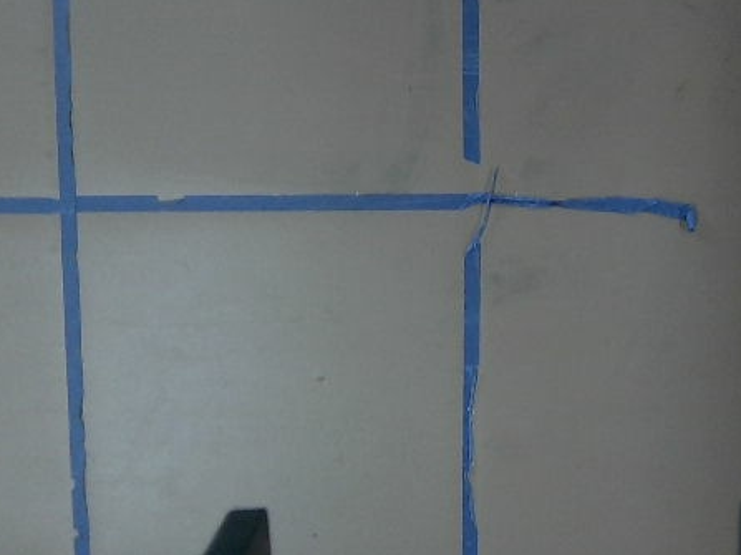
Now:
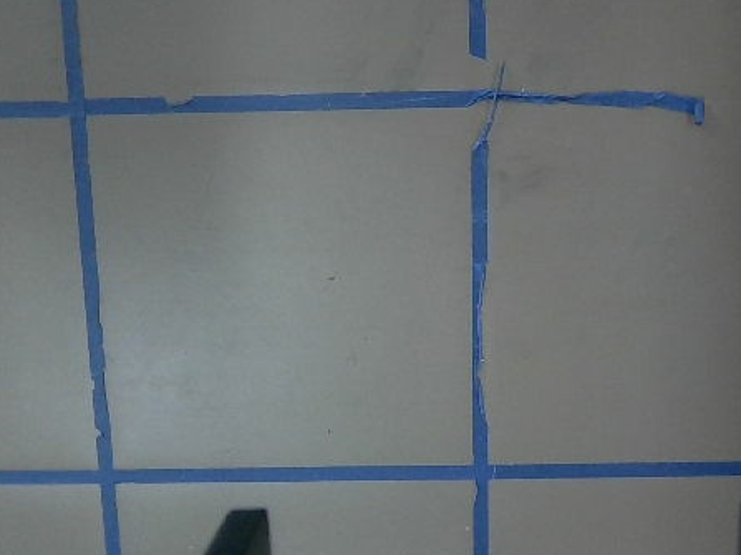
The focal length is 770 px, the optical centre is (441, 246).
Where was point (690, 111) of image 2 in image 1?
[682, 218]
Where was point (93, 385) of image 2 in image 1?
[73, 484]
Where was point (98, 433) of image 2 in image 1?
[76, 533]
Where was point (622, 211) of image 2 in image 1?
[615, 315]
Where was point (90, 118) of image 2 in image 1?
[80, 215]
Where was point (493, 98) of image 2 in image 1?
[486, 202]
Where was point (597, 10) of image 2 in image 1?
[590, 118]
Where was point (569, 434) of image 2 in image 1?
[560, 541]
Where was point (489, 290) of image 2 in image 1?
[481, 393]
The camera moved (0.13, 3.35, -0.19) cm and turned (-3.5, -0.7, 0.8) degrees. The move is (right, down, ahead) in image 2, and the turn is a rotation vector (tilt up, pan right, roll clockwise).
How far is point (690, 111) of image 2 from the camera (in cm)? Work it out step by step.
Same point in image 1: (682, 218)
Lens distortion: small
Without the rotation = (682, 218) rotated by (3.5, 0.7, -0.8) degrees = (693, 167)
Disparity in y = 167 - 111 = 56 px
Pixels from centre = 167 - 246 = -79 px
Depth = (focal length * move down - pixels from centre * move ahead) / disparity = (770 * 3.35 - (-79) * (-0.19)) / 56 = (2579.5 - 15.01) / 56 = 2564.49 / 56 = 45.8 cm
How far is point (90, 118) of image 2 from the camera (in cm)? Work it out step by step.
Same point in image 1: (80, 215)
Lens distortion: small
Without the rotation = (80, 215) rotated by (3.5, 0.7, -0.8) degrees = (89, 173)
Disparity in y = 173 - 118 = 55 px
Pixels from centre = 173 - 246 = -73 px
Depth = (focal length * move down - pixels from centre * move ahead) / disparity = (770 * 3.35 - (-73) * (-0.19)) / 55 = (2579.5 - 13.87) / 55 = 2565.63 / 55 = 46.6 cm
